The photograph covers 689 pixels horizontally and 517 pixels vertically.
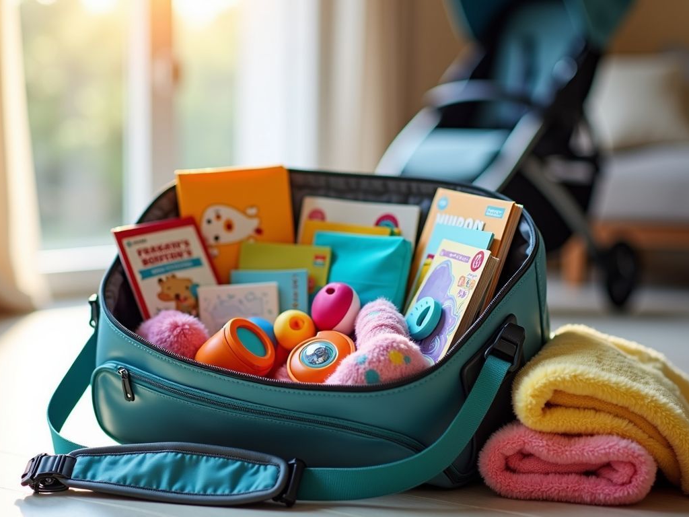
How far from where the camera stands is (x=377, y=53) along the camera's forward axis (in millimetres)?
3251

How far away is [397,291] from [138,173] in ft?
5.49

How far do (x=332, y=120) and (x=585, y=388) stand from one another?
7.37 ft

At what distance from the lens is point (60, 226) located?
8.90ft

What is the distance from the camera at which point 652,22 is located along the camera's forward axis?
151 inches

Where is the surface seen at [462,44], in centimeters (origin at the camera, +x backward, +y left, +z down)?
(-383, -52, -94)

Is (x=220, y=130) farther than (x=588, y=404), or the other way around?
(x=220, y=130)

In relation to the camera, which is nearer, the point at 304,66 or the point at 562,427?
the point at 562,427

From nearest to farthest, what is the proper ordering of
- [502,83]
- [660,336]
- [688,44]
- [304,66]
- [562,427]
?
[562,427] → [660,336] → [502,83] → [304,66] → [688,44]

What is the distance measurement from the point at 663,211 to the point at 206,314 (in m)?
2.12

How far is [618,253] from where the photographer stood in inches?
95.0

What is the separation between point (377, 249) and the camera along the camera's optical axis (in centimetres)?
123

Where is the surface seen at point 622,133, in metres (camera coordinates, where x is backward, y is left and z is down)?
(-3.32, -1.06, -0.47)

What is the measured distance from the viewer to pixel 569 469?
98 cm

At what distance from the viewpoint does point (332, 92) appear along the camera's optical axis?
10.1 feet

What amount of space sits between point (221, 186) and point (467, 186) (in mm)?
362

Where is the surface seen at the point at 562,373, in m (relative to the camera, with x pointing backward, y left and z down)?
(-0.95, -0.24, 0.13)

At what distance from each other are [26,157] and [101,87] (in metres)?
0.64

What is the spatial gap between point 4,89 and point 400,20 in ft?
6.08

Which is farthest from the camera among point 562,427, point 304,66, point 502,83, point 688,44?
point 688,44

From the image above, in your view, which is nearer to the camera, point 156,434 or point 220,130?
point 156,434

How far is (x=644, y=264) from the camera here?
3.74 m

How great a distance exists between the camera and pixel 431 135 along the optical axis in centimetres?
229
